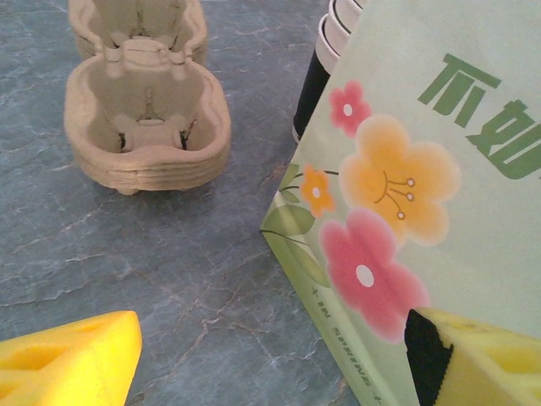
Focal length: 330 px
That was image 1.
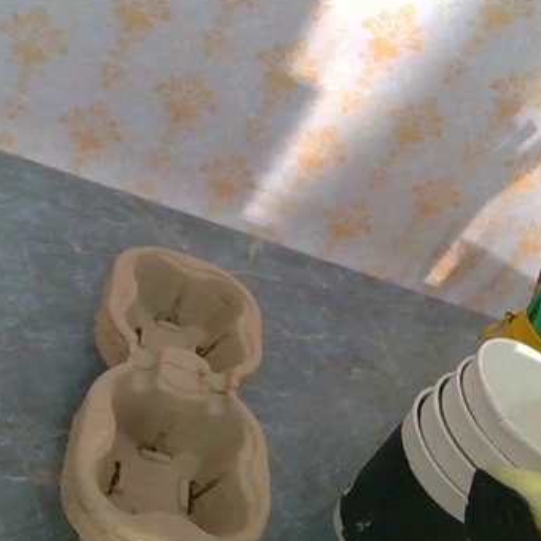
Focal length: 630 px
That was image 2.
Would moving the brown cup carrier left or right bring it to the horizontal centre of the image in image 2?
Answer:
Right
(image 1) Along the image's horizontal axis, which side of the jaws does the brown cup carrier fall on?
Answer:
Left
